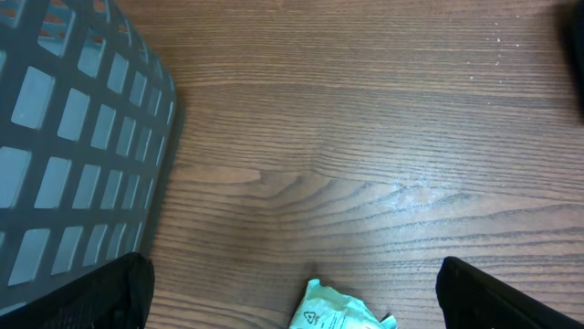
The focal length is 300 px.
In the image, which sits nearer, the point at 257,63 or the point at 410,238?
the point at 410,238

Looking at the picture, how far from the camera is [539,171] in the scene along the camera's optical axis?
25.2cm

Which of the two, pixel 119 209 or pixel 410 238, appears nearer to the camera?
pixel 119 209

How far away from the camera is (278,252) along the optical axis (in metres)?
0.27

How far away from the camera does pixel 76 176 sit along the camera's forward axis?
0.16m

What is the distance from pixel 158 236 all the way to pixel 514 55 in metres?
0.38

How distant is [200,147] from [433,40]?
251 millimetres

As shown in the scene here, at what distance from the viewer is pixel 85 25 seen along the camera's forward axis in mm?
154

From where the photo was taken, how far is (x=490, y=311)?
0.07 metres

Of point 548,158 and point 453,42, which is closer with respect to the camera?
point 548,158

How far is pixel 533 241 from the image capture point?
243mm

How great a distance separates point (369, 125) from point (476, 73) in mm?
111

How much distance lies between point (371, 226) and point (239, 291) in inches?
5.21

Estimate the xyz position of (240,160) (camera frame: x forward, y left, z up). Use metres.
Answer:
(0.288, 0.051, 0.005)

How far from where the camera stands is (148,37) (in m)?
0.33

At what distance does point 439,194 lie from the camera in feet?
0.85

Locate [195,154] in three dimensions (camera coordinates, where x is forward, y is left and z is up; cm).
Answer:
(29.5, 9.6, 1.0)

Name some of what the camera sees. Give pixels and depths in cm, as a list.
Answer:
- green packet [342, 314]: 23.2 cm
